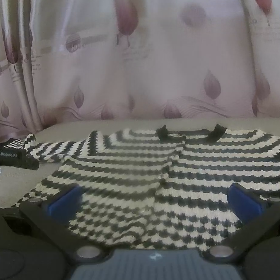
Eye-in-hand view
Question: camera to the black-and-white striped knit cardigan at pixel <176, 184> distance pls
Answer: The z-distance from the camera to the black-and-white striped knit cardigan at pixel <176, 184> is 346 millimetres.

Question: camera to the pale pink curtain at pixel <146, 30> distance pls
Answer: The z-distance from the camera to the pale pink curtain at pixel <146, 30> is 630 millimetres.

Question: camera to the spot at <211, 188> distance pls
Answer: The z-distance from the camera to the spot at <211, 188> is 321 millimetres.

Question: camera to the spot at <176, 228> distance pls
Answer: The z-distance from the camera to the spot at <176, 228> is 254 millimetres.

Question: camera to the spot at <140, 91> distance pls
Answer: The z-distance from the camera to the spot at <140, 91> is 728 millimetres.

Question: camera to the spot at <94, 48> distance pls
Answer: The z-distance from the camera to the spot at <94, 48> is 747 millimetres.

